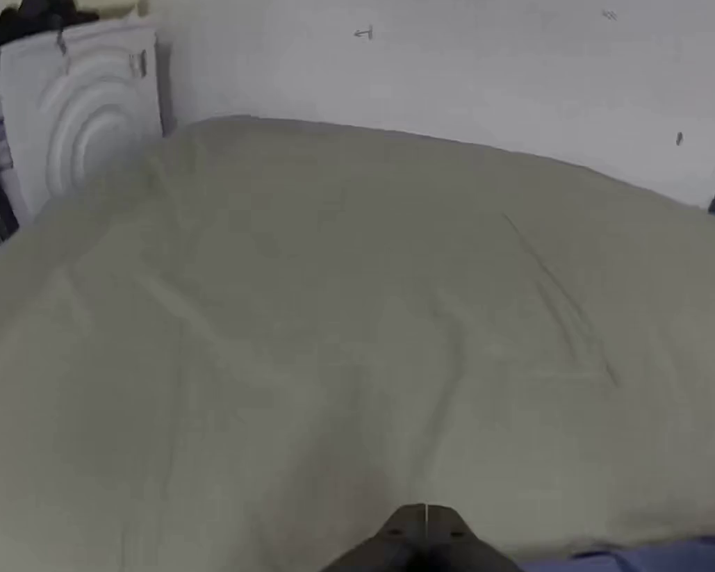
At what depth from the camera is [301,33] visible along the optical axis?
101.1cm

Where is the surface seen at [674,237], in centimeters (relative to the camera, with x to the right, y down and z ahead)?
(65.3, -13.0, 64.6)

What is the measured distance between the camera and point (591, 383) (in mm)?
309

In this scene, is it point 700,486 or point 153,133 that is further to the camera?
point 153,133

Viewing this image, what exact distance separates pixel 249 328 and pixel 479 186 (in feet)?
1.73

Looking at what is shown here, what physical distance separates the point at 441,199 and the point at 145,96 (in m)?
0.94

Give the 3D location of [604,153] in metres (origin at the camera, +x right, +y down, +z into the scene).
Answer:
(0.719, -0.433, 1.001)

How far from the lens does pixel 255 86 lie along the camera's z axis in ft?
3.68

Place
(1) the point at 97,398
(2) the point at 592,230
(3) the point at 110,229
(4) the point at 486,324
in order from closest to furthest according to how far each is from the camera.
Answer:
(1) the point at 97,398, (4) the point at 486,324, (3) the point at 110,229, (2) the point at 592,230

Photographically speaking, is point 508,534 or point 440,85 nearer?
point 508,534

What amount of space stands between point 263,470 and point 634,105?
1267 mm

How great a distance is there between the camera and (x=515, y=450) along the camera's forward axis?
25.7 cm

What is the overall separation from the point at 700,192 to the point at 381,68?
1096mm

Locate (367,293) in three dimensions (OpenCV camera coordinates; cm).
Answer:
(1.0, 0.8, 40.3)

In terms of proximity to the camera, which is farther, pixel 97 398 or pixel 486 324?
pixel 486 324

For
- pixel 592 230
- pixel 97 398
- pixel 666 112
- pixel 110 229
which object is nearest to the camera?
pixel 97 398

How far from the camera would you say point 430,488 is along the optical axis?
0.23 metres

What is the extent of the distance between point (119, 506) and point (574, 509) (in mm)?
323

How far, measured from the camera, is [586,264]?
1.600ft

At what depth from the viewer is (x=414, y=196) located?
623 millimetres

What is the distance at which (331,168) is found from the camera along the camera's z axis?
0.72 metres

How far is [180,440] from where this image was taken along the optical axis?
0.26m

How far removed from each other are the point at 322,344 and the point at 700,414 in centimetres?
38.2
